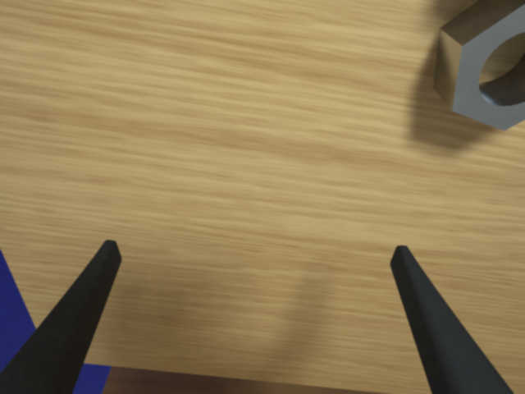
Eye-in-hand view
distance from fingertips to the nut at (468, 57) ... 9.2 centimeters.
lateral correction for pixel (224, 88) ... Left.
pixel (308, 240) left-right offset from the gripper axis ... Right 2.7 centimeters.
